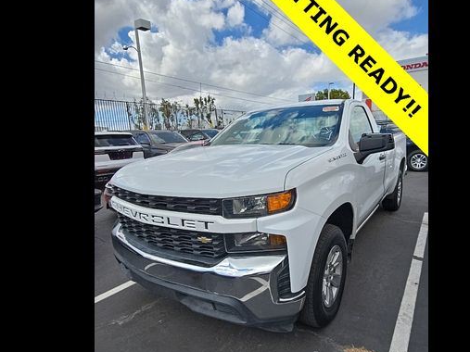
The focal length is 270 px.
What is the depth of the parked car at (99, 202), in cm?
380.5
